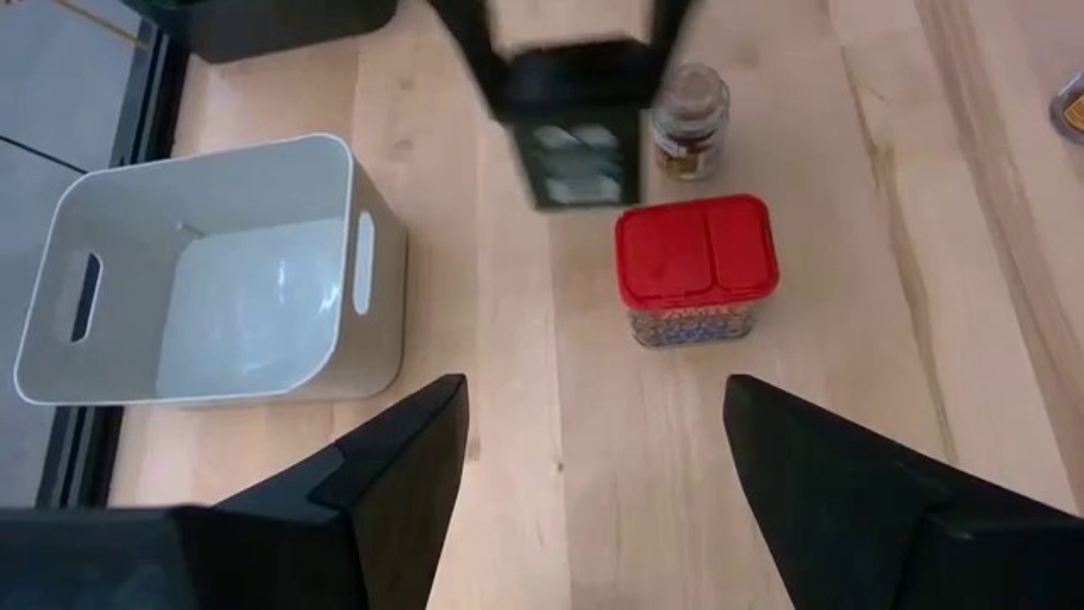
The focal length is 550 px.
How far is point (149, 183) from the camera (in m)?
0.328
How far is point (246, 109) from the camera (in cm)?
42.3
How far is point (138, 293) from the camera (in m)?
0.358
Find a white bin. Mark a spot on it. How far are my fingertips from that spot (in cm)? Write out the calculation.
Where the fingertips would meet: at (597, 406), depth ≈ 11.0 cm
White bin: at (202, 278), depth ≈ 38.0 cm
Ahead = object depth - fingertip depth = 38.0 - 11.0 = 27.0 cm
Right of the fingertips ≈ -25.1 cm
Down from the fingertips ≈ -4.1 cm
Straight-line distance = √(ahead² + right² + down²) = √(27.0² + (-25.1)² + (-4.1)²) = 37.1 cm
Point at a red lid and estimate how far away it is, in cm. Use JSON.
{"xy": [695, 251], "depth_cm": 23.1}
